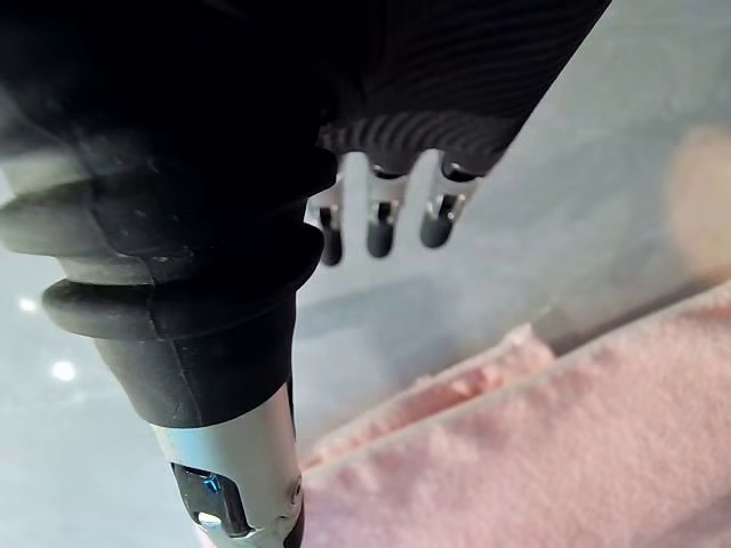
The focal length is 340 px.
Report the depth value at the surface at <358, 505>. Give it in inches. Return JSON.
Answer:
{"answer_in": 10.1}
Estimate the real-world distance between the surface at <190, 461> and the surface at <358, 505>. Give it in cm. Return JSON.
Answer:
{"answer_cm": 21.7}
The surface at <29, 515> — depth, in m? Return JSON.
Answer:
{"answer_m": 0.324}
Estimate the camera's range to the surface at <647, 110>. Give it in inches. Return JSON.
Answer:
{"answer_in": 10.9}
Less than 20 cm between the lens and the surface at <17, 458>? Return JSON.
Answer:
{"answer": false}
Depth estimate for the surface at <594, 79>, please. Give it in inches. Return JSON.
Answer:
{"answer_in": 10.9}
